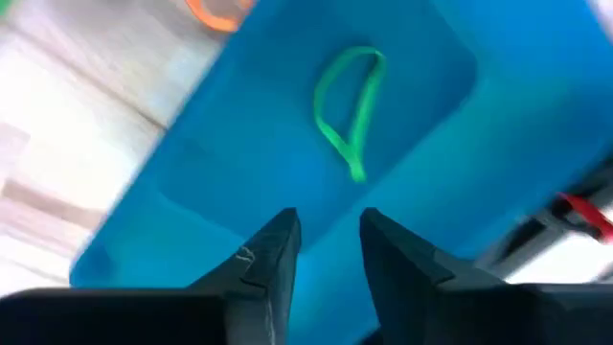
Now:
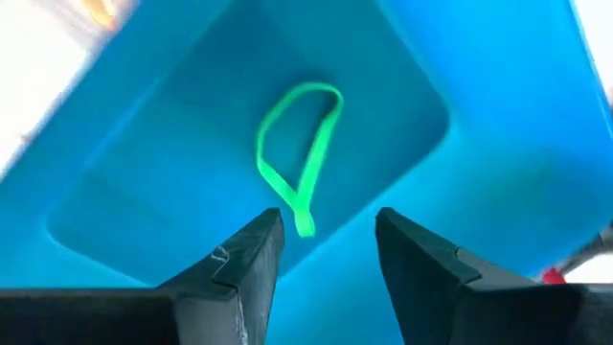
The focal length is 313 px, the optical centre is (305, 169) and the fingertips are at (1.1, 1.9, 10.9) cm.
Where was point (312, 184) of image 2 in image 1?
[362, 137]
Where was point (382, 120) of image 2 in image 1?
[420, 75]
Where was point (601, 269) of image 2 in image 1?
out of view
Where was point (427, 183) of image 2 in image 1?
[462, 128]
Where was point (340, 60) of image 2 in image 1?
[381, 26]
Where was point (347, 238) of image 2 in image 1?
[395, 181]
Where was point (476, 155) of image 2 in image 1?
[504, 99]
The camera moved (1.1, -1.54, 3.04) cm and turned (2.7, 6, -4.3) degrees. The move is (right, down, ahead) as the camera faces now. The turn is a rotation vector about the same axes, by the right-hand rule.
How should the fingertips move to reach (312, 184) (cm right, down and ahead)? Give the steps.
Match in image 1: (362, 137)
Lens distortion: small
With the camera's turn undone = (362, 137) rotated by (-2.7, -6, 4.3) degrees = (330, 155)
Disparity in y = 155 - 184 = -29 px
Pixels from centre = 155 - 169 = -14 px
Depth = (focal length * move down - pixels from centre * move ahead) / disparity = (313 * (-1.54) - (-14) * 3.04) / (-29) = (-482.02 - (-42.56)) / (-29) = -439.46 / (-29) = 15.2 cm
Right of the camera = (x - centre x) * depth / focal length = (312 - 305) * 15.2 / 313 = 0.3 cm
Down from the camera = (y - centre y) * depth / focal length = (184 - 169) * 15.2 / 313 = 0.7 cm
Offset = (right, down, depth) - fingertips = (0.3, 0.7, 15.2) - (1.1, 1.9, 10.9) = (-0.8, -1.2, 4.3) cm
Between the fingers? no
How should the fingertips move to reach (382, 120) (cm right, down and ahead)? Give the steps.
Match in image 1: (420, 75)
Lens distortion: small
With the camera's turn undone = (420, 75) rotated by (-2.7, -6, 4.3) degrees = (389, 101)
Disparity in y = 101 - 120 = -19 px
Pixels from centre = 101 - 169 = -68 px
Depth = (focal length * move down - pixels from centre * move ahead) / disparity = (313 * (-1.54) - (-68) * 3.04) / (-19) = (-482.02 - (-206.72)) / (-19) = -275.3 / (-19) = 14.5 cm
Right of the camera = (x - centre x) * depth / focal length = (382 - 305) * 14.5 / 313 = 3.6 cm
Down from the camera = (y - centre y) * depth / focal length = (120 - 169) * 14.5 / 313 = -2.3 cm
Offset = (right, down, depth) - fingertips = (3.6, -2.3, 14.5) - (1.1, 1.9, 10.9) = (2.5, -4.2, 3.6) cm
Between the fingers? no
